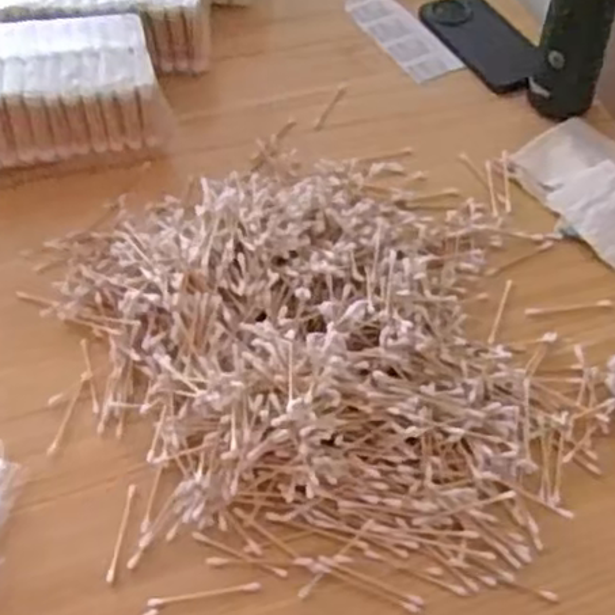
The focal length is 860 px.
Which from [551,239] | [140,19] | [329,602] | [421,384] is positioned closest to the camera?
[329,602]

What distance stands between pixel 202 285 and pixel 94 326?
98mm

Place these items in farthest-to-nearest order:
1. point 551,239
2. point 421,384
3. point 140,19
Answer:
point 140,19
point 551,239
point 421,384

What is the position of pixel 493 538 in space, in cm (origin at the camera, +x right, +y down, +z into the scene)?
(12.0, 14.9, 54.4)

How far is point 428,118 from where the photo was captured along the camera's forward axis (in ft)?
2.65

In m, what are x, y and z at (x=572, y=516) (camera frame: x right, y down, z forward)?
(0.175, 0.138, 0.556)

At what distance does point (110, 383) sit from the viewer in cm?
63.3

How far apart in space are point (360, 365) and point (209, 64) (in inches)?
16.50

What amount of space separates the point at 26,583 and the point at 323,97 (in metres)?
0.51

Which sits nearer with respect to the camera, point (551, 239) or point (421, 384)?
point (421, 384)

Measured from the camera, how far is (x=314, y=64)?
867mm

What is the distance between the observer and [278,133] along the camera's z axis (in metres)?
0.79

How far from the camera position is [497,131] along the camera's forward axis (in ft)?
2.58

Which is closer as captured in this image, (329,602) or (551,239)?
(329,602)

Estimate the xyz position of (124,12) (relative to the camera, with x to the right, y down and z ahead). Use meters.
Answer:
(-0.168, -0.270, 0.802)

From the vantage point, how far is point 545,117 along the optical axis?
0.79 m

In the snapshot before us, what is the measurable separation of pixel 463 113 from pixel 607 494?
0.39 metres

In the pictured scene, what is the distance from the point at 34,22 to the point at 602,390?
590 millimetres

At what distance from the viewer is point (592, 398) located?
23.81 inches

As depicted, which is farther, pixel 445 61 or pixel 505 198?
pixel 445 61

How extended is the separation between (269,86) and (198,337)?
34.2 cm

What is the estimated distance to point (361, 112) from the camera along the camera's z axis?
81.8cm

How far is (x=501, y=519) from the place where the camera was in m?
0.55
